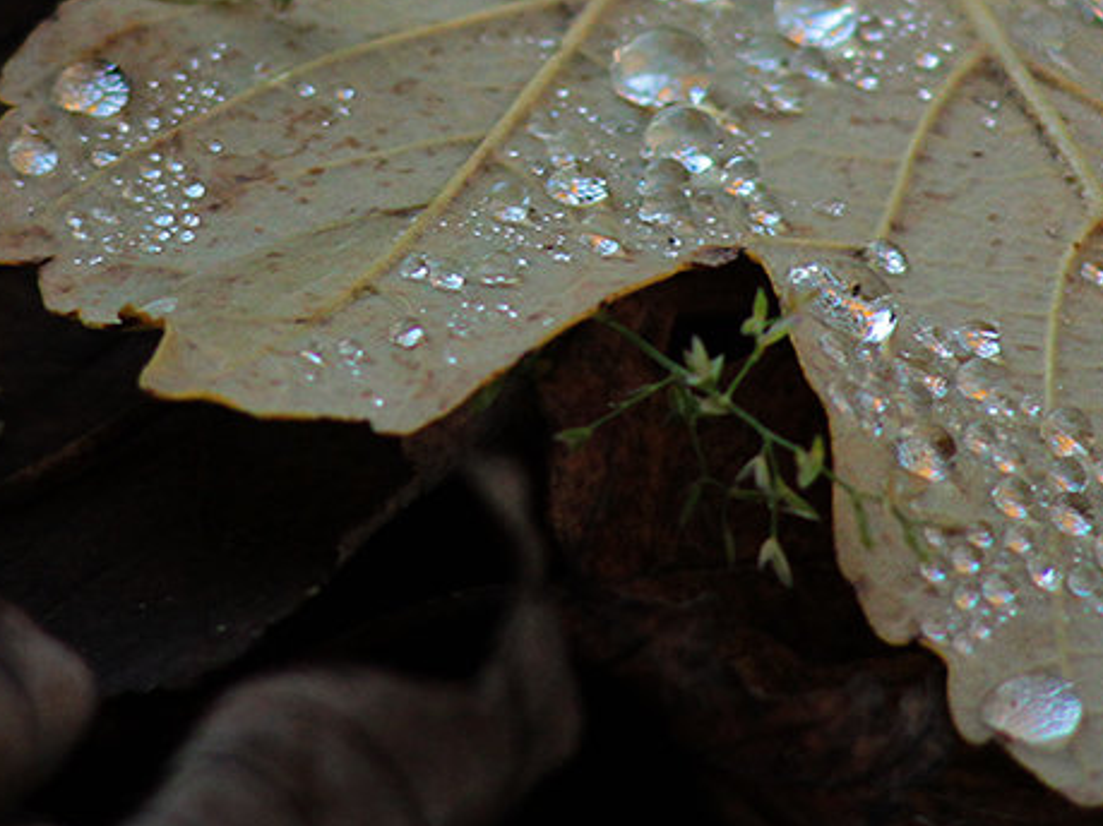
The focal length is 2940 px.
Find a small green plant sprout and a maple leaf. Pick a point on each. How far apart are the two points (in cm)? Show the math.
Small green plant sprout: at (717, 399), depth ≈ 14.1 cm
Maple leaf: at (981, 200), depth ≈ 15.5 cm
Difference in the image plane ≈ 1.7 cm
Depth difference = 15.5 - 14.1 = 1.4 cm
Distance = √(difference in the image plane² + depth difference²) = √(1.7² + 1.4²) = 2.2 cm
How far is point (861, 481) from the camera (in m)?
0.140
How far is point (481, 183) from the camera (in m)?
0.151
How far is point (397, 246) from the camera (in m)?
0.146
